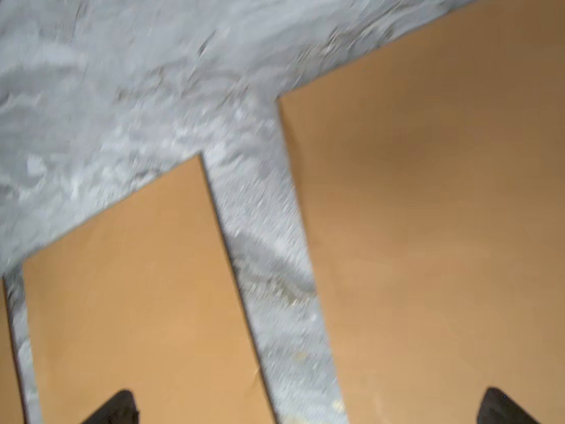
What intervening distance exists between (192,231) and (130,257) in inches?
2.81

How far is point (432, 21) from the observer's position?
22.5cm

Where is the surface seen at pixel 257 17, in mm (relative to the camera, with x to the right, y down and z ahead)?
(-19, -150, 288)

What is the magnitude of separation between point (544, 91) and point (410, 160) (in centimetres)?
8.4

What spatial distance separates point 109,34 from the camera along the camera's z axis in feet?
1.200

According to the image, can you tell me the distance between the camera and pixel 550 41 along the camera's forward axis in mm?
191

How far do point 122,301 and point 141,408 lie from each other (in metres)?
0.086

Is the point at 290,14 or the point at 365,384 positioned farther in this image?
the point at 290,14

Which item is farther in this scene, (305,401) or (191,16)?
(191,16)

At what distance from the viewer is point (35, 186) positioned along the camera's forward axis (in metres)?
0.395

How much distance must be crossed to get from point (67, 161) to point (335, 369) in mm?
328

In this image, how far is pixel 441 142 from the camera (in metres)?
0.213

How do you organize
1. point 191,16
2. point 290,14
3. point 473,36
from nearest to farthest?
point 473,36 < point 290,14 < point 191,16

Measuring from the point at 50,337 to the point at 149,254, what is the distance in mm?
145

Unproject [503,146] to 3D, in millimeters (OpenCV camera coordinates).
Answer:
(134, -37, 197)

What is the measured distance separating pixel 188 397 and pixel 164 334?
51mm

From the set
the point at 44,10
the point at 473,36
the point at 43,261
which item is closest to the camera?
the point at 473,36

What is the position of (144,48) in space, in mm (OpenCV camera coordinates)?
(-130, -145, 342)

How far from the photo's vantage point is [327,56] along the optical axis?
0.257m

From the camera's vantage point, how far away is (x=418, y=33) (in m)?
0.226

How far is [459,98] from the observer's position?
0.691 feet

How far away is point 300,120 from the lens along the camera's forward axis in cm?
25.8
